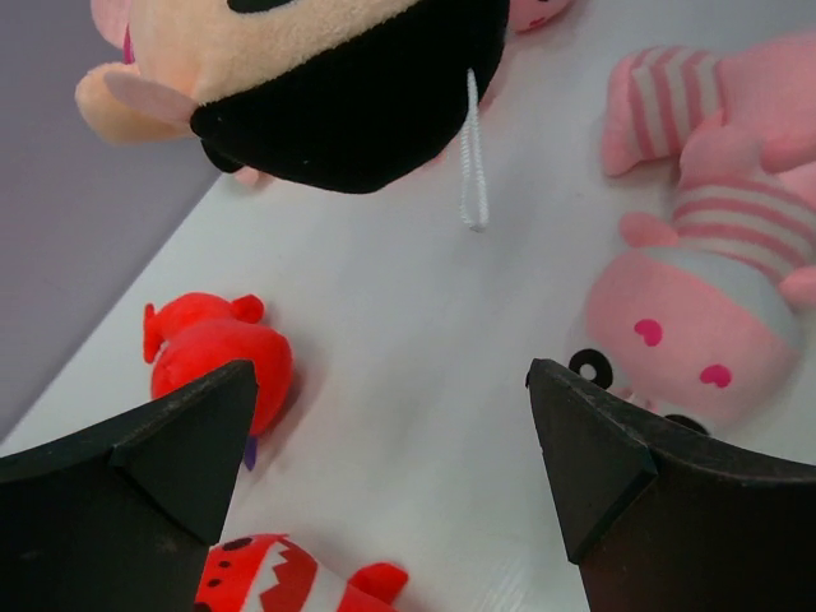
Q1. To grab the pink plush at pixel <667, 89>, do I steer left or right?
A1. Right.

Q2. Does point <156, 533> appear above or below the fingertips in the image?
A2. Below.

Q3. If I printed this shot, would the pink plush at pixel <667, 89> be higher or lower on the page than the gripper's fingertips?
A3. Higher.

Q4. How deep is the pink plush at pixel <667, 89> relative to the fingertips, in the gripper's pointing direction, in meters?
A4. 0.269 meters.

